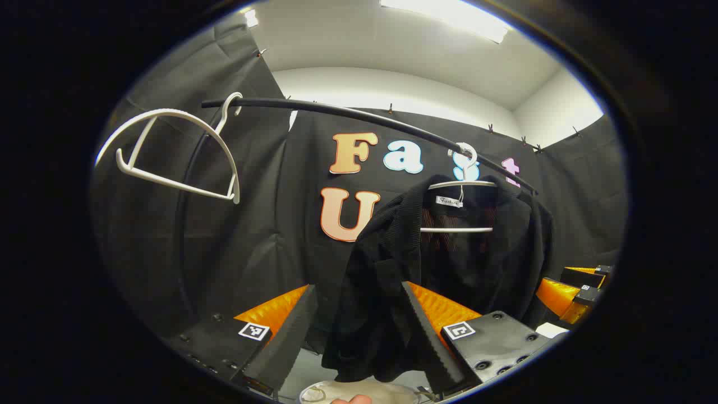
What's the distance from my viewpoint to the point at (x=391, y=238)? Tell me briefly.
About 303 millimetres from the camera.
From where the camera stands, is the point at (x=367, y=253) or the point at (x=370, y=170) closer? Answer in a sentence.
That would be the point at (x=367, y=253).
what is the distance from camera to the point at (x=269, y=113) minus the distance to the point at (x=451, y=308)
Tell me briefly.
About 764 millimetres further away.
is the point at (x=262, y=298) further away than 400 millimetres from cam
Yes.
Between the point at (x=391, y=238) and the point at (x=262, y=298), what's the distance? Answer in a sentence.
The distance is about 992 millimetres.
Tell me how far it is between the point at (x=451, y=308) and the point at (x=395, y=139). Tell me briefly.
Looks like 1096 millimetres.
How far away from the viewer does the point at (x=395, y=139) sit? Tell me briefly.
About 1028 millimetres from the camera.
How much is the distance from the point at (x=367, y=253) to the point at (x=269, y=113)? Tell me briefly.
About 1051 millimetres apart.
